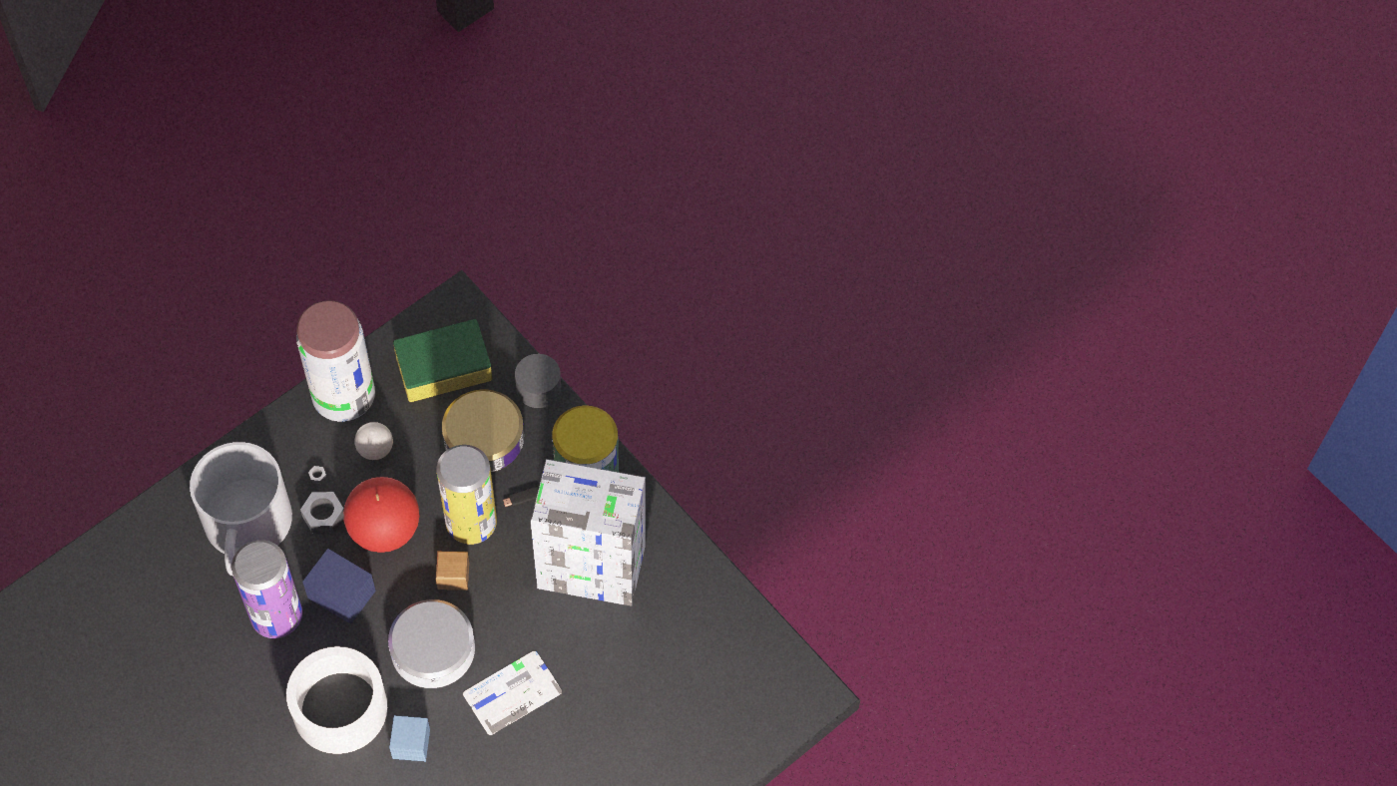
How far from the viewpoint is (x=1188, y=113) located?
385.5 cm

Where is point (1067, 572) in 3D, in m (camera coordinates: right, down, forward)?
(0.528, 0.256, 3.484)

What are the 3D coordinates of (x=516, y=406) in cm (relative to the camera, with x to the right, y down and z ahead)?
(-19.2, 1.4, 256.2)

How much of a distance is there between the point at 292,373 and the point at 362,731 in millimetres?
1302

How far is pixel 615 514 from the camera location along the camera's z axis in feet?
7.734

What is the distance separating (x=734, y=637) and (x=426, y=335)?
0.465m

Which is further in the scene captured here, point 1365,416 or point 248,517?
point 1365,416

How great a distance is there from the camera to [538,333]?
3648mm

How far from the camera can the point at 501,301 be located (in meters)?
3.672

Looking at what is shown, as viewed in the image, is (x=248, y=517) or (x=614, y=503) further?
(x=248, y=517)

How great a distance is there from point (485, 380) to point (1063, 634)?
117.2 cm

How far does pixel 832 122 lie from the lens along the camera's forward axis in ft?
12.578

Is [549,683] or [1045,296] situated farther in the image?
[1045,296]

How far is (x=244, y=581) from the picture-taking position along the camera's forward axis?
2354mm

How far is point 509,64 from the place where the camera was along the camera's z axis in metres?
3.873

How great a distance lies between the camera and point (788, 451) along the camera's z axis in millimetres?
3565

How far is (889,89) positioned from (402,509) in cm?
163.4
